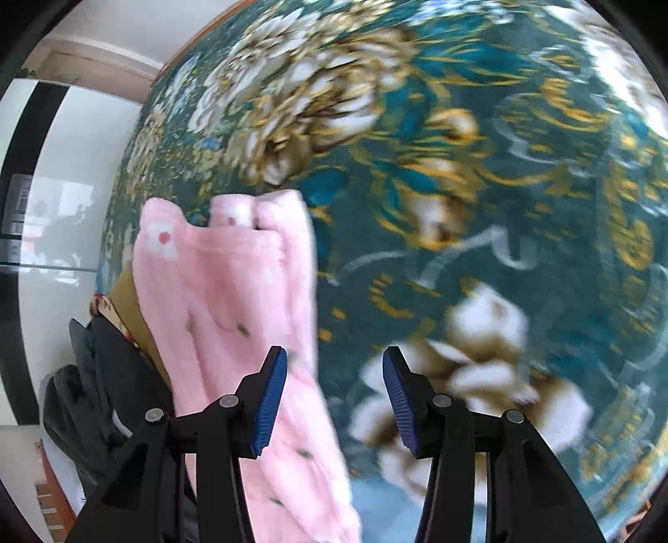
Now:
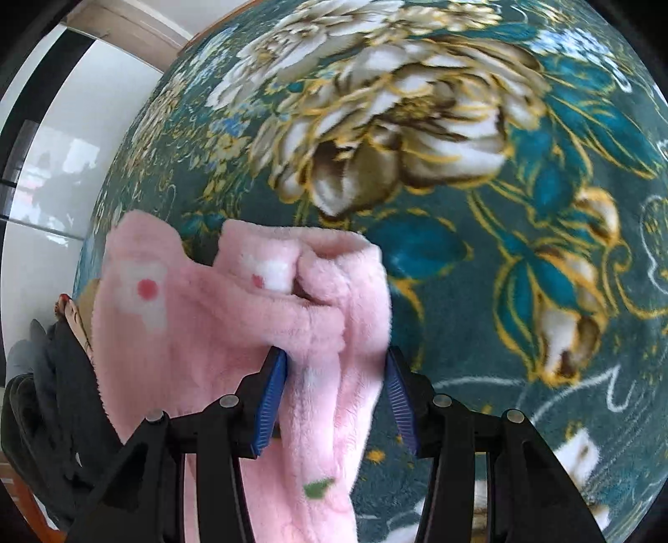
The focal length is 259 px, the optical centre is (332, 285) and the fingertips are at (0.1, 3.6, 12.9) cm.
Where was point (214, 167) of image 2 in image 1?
[202, 175]
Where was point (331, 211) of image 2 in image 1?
[276, 182]
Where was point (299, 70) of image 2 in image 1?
[250, 92]
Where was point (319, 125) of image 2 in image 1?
[264, 130]
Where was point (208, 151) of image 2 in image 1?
[196, 165]
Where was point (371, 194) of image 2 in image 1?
[296, 165]
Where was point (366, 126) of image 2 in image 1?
[291, 124]
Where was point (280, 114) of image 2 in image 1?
[241, 128]
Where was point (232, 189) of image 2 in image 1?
[217, 186]
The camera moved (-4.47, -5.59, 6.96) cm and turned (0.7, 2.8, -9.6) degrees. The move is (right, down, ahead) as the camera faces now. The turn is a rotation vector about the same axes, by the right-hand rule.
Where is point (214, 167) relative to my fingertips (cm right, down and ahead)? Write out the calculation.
Match in image 1: (202, 175)
Lens distortion: too large to triangulate
Depth by eye ≈ 21.6 cm
Right of the camera ≈ -11.6 cm
Down from the camera ≈ -11.5 cm
From the fingertips = (right, down, depth) - fingertips = (-11.6, -11.5, 21.6) - (0.1, 3.6, 12.9) = (-11.7, -15.1, 8.7) cm
Is that point where the fingertips would close? no
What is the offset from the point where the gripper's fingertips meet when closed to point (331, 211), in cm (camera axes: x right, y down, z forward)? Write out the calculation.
Match in image 1: (276, 182)
Lens distortion: too large to triangulate
Depth by eye ≈ 14.6 cm
Right of the camera = (x - centre x) * depth / focal length = (331 - 332) * 14.6 / 259 = -0.1 cm
Down from the camera = (y - centre y) * depth / focal length = (211 - 285) * 14.6 / 259 = -4.2 cm
From the fingertips = (right, down, depth) - fingertips = (-0.1, -4.2, 14.6) - (0.1, 3.6, 12.9) = (-0.2, -7.8, 1.7) cm
Is that point where the fingertips would close? no
